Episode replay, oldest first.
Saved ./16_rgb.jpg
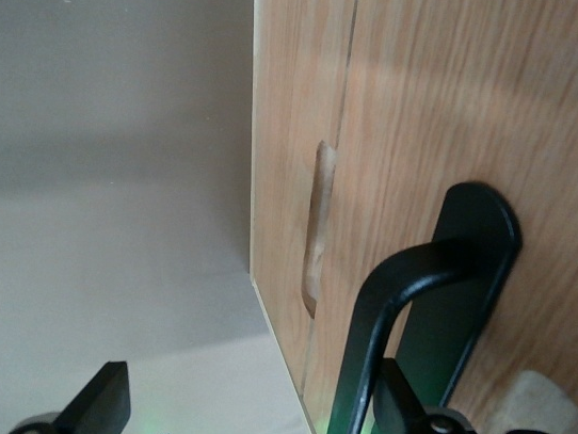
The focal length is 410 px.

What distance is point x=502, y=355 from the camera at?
0.122 meters from the camera.
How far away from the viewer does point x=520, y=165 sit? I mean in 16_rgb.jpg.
It's about 0.108 meters away.
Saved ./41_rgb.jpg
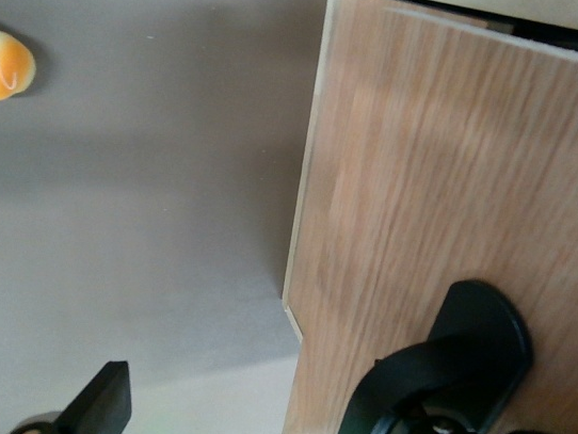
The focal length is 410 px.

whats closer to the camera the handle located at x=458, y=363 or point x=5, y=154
The handle located at x=458, y=363 is nearer the lens.
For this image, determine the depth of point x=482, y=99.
0.139 meters or so.
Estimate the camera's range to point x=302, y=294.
About 0.409 meters from the camera.
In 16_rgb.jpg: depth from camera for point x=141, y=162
Around 0.348 meters.
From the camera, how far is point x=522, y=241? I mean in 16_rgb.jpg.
Estimated at 0.110 meters.
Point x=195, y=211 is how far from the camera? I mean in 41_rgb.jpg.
Close to 0.366 meters.
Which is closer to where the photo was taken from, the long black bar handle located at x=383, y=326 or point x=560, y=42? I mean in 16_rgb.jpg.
Looks like point x=560, y=42.
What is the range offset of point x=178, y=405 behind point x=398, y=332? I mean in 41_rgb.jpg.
Around 0.315 meters deeper.
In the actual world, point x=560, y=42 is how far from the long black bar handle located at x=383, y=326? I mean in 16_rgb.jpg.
Just about 0.085 meters.
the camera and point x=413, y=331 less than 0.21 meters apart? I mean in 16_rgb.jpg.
yep
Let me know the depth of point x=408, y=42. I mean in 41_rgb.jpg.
Somewhere near 0.178 meters.
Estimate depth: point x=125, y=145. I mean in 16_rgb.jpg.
The depth is 0.336 meters.
